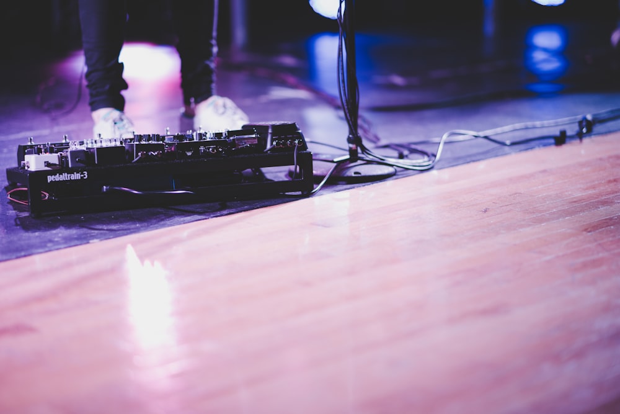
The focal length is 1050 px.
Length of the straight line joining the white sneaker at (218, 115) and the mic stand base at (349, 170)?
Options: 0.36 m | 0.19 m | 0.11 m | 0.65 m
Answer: 0.36 m
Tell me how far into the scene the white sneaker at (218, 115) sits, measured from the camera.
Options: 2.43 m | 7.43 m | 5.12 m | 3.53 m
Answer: 2.43 m
